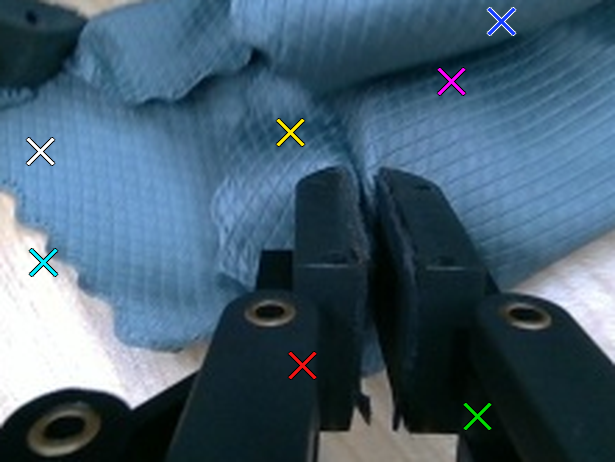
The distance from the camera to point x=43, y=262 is 12.5 centimeters.
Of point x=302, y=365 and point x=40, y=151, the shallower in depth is point x=302, y=365.
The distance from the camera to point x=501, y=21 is 11.1 centimeters.
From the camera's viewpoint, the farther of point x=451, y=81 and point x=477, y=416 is point x=451, y=81.
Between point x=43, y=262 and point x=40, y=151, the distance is 2.3 centimeters.
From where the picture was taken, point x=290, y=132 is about 10.5 centimeters away.
